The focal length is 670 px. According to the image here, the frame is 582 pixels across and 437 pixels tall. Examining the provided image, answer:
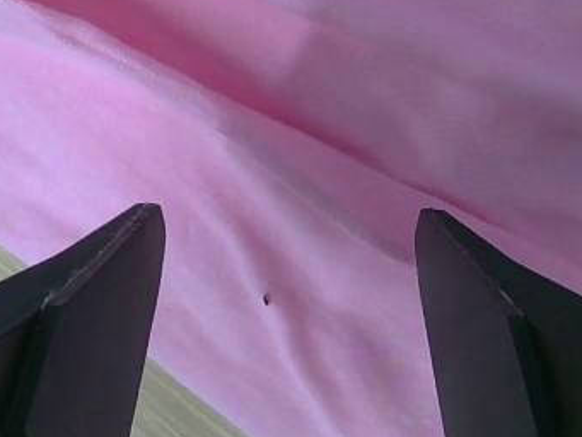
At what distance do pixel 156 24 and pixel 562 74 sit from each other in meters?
0.106

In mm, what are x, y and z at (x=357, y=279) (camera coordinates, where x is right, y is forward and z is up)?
(19, 193, -17)

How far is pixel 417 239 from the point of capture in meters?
0.158

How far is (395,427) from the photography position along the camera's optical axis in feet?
0.693

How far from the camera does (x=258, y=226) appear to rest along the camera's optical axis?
0.197 m

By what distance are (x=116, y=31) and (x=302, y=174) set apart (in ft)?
0.214

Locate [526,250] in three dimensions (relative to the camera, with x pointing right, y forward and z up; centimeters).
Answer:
(6.0, 17.3, -0.8)

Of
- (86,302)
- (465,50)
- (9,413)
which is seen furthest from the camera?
(465,50)

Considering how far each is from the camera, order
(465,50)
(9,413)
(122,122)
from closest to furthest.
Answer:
(9,413) < (465,50) < (122,122)

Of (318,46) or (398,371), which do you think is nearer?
(318,46)

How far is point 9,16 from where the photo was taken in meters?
0.161

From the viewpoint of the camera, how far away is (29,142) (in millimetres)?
207

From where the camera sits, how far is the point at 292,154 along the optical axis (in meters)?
0.183

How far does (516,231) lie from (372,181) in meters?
0.039

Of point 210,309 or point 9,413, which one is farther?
point 210,309

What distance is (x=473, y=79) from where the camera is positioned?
0.521 feet

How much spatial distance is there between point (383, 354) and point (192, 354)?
65 millimetres

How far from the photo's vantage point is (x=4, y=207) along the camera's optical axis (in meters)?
0.220

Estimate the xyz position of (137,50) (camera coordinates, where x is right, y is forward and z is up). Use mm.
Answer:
(-42, 181, 46)

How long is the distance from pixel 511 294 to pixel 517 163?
7.7 cm

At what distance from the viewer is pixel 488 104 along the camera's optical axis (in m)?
0.160

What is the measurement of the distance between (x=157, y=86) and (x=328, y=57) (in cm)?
4.9

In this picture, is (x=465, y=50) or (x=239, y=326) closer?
(x=465, y=50)
